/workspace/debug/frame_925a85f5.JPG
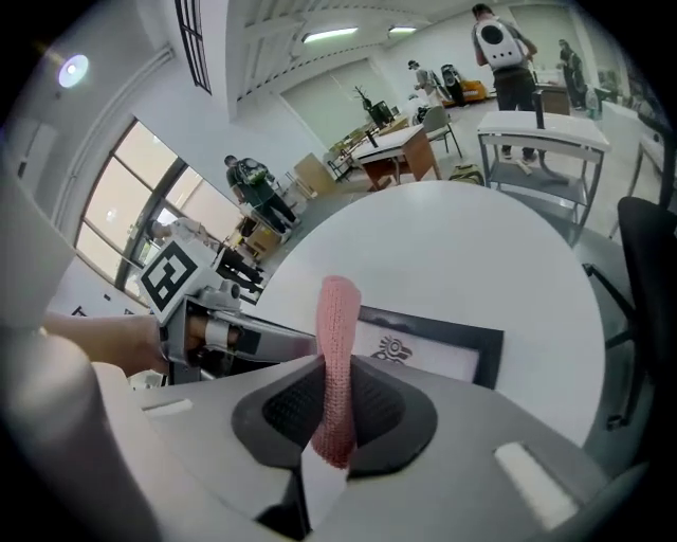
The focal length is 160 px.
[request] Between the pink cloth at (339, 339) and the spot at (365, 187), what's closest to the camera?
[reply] the pink cloth at (339, 339)
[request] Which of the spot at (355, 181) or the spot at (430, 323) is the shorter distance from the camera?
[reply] the spot at (430, 323)
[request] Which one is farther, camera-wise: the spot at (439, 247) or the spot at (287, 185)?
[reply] the spot at (287, 185)
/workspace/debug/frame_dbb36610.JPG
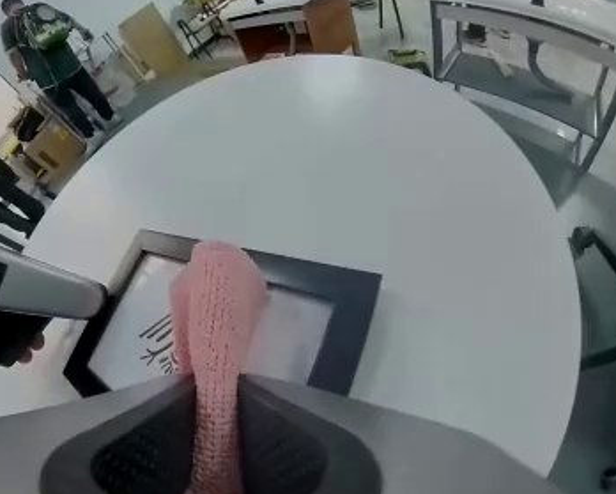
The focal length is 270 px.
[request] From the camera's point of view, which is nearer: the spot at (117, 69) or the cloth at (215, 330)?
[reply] the cloth at (215, 330)
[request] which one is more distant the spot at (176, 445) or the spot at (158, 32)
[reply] the spot at (158, 32)
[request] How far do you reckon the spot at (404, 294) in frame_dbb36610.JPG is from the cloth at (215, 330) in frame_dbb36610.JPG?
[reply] approx. 80 mm
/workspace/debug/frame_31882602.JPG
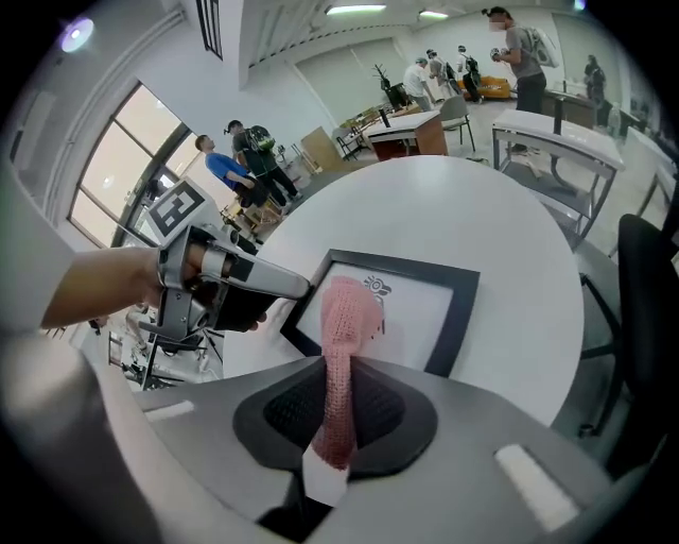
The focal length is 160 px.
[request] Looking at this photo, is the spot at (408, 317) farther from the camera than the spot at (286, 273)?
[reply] nope
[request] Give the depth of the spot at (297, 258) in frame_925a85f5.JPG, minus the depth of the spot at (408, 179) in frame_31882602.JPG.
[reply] 141 mm
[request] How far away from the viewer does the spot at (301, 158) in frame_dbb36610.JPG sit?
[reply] approx. 175 mm
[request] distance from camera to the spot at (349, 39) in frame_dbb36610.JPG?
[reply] approx. 1361 mm
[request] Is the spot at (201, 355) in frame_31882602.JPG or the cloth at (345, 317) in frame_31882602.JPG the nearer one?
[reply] the cloth at (345, 317) in frame_31882602.JPG
